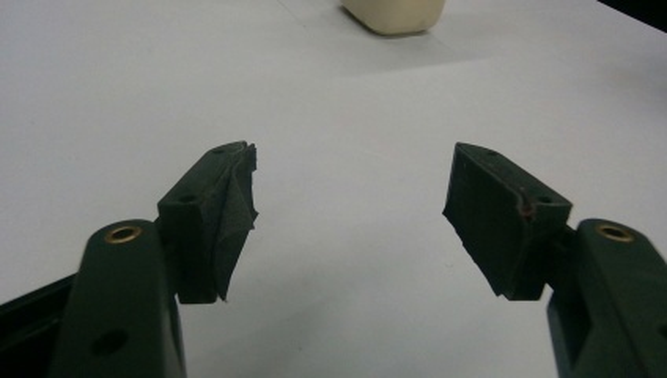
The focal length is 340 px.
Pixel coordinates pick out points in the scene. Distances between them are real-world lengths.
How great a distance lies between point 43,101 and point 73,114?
0.018 metres

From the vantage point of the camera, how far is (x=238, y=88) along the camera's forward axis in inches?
8.51

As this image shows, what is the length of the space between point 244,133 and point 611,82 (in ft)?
1.187

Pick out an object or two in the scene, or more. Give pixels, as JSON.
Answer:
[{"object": "cup", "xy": [394, 14]}]

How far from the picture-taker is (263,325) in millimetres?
125

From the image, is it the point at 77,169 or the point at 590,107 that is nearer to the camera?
the point at 77,169

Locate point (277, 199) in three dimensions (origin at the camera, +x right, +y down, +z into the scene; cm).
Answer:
(-2.7, 0.5, 16.4)

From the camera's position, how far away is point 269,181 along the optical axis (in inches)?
6.72

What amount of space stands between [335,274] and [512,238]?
79 mm

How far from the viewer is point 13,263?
0.403 ft

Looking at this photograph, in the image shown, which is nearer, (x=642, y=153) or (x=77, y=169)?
(x=77, y=169)

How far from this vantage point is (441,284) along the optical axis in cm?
15.0

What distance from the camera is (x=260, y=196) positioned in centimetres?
16.4

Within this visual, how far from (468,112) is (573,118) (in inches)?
3.85

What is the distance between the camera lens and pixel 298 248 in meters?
0.149

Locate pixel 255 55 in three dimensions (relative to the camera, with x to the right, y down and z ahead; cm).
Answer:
(-5.6, -9.6, 24.6)

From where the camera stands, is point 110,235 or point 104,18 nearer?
point 110,235

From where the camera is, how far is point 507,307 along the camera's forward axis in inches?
5.84
